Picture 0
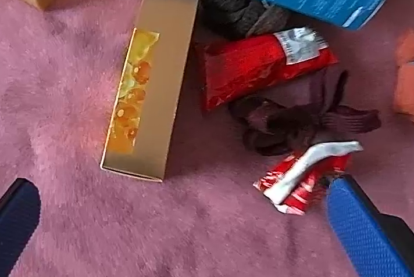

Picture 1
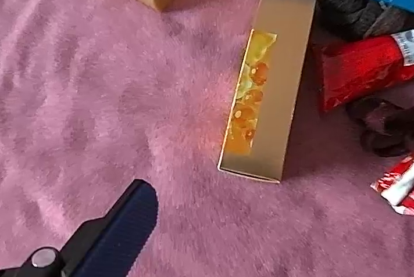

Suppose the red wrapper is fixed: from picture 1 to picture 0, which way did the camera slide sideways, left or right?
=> right
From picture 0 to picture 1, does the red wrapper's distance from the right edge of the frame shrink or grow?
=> shrink
